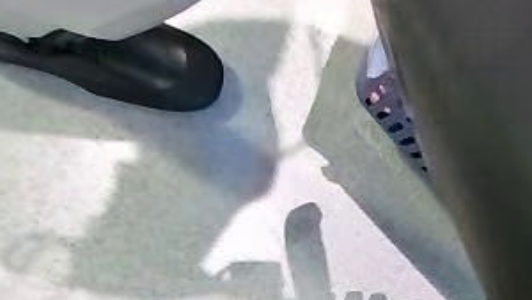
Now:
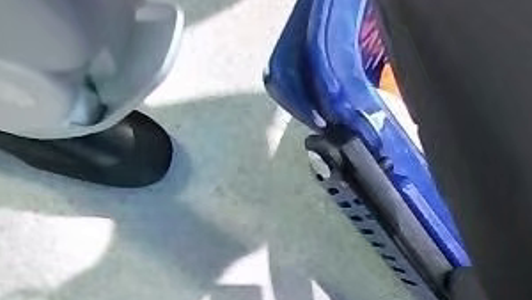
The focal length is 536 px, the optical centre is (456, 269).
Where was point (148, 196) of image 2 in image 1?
[198, 121]
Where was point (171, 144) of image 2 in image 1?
[222, 68]
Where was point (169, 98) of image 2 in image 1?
[216, 22]
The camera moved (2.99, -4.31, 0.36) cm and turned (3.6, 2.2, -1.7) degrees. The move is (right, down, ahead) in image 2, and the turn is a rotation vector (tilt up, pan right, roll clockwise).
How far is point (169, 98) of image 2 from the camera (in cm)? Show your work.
In image 1: (216, 22)
Lens distortion: small
With the camera's turn undone = (216, 22) rotated by (-3.6, -2.2, 1.7) degrees = (205, 51)
Disparity in y = 51 - 98 = -47 px
Pixels from centre = 51 - 269 = -218 px
Depth = (focal length * move down - pixels from centre * move ahead) / disparity = (536 * (-4.31) - (-218) * 0.36) / (-47) = (-2310.16 - (-78.48)) / (-47) = -2231.68 / (-47) = 47.5 cm
